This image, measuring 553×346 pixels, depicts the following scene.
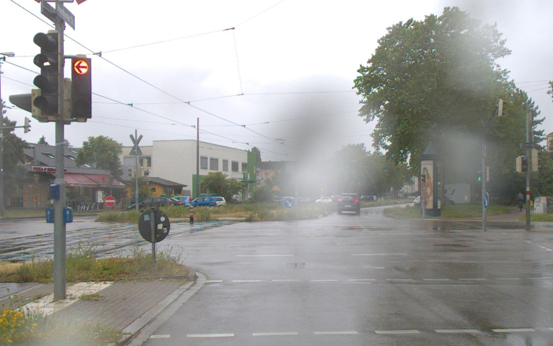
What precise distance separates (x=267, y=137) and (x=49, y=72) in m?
27.5

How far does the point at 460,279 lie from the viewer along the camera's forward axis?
11106 millimetres

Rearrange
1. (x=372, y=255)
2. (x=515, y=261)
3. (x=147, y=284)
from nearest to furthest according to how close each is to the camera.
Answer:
(x=147, y=284) → (x=515, y=261) → (x=372, y=255)

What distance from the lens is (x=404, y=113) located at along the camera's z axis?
166 ft

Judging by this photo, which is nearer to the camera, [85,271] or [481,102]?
[85,271]

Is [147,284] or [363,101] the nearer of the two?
[147,284]

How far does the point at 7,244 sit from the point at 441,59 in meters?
48.7

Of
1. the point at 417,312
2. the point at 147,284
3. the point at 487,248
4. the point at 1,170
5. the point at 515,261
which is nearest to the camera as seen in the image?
the point at 417,312

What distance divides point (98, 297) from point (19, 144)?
46487 mm

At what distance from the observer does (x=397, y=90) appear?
4961 cm

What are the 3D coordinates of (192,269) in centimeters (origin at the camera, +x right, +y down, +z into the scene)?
(-153, 167, 1133)

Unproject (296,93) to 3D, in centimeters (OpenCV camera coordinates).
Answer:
(114, -434, 3587)

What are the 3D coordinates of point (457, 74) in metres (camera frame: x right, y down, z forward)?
(14.09, -7.32, 48.78)

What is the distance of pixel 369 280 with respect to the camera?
438 inches

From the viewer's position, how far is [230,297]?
30.3 ft

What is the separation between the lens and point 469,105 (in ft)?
171

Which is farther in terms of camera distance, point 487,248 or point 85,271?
point 487,248

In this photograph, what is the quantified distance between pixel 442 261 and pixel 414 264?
38.4 inches

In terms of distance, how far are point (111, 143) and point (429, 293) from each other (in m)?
63.6

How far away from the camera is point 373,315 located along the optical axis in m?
7.91

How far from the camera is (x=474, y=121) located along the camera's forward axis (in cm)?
5072

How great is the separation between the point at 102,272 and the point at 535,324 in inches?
280

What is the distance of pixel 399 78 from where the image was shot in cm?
5480
